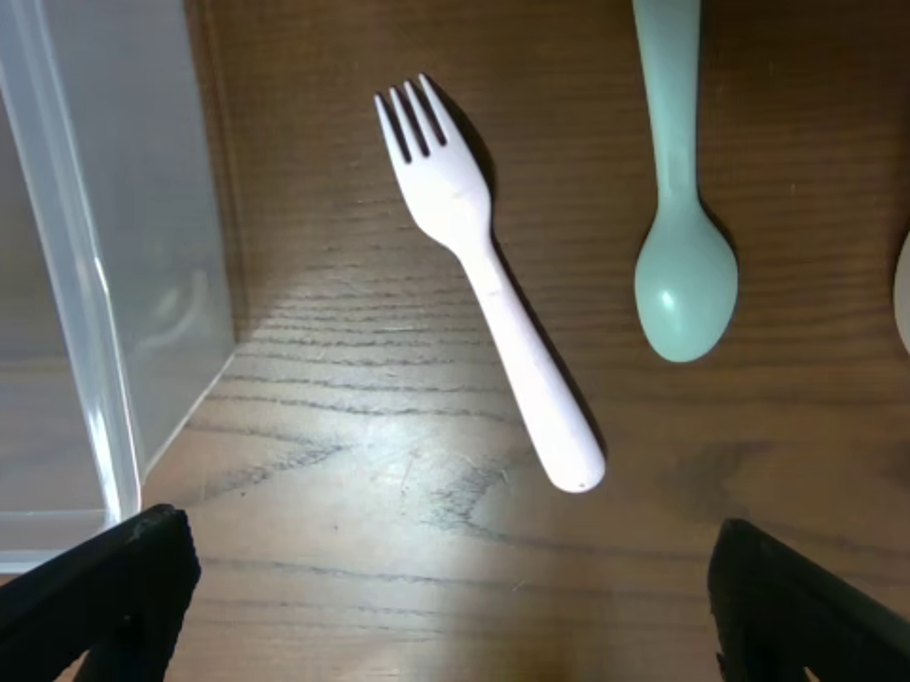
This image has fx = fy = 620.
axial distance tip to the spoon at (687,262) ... 12 cm
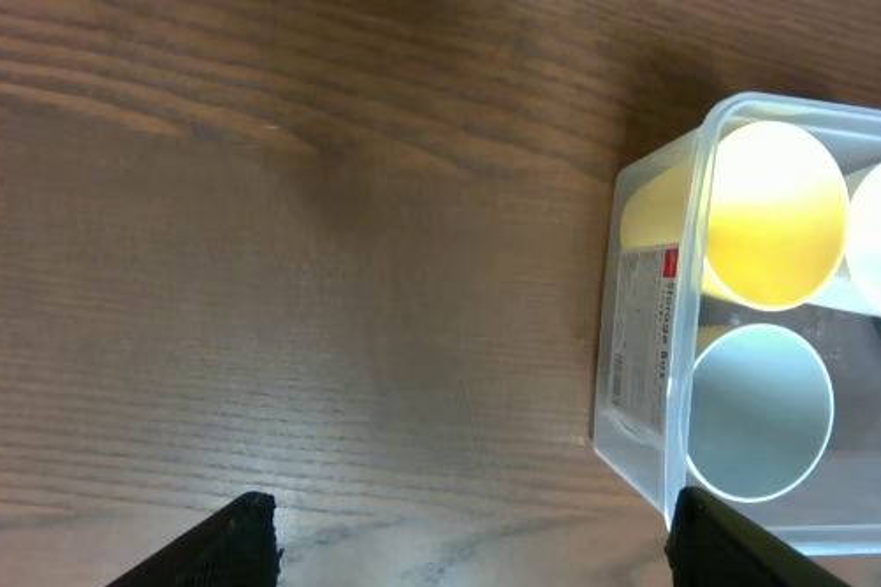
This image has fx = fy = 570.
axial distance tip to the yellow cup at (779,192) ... 18 cm
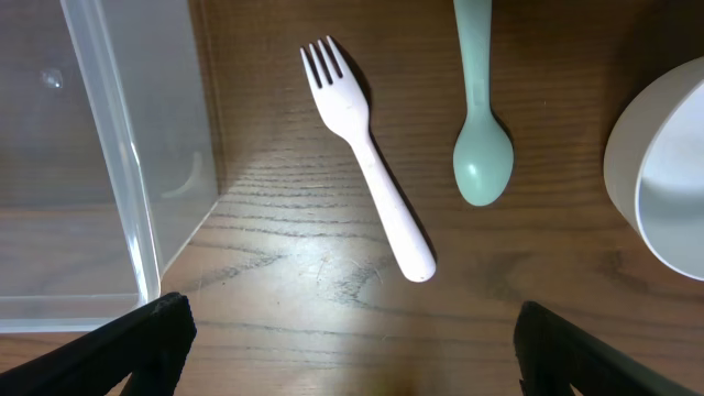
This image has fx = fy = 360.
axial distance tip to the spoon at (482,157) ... 12 cm
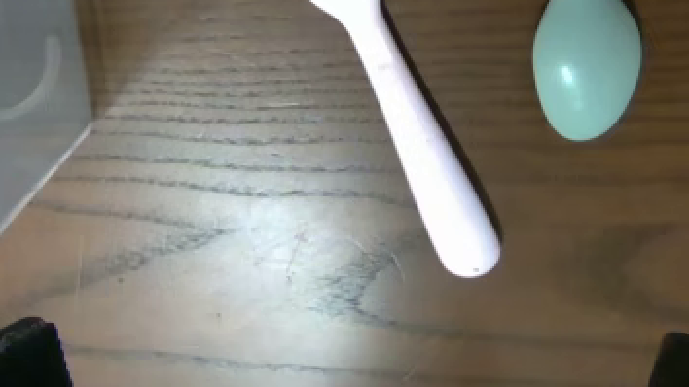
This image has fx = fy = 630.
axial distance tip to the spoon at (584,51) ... 12 cm
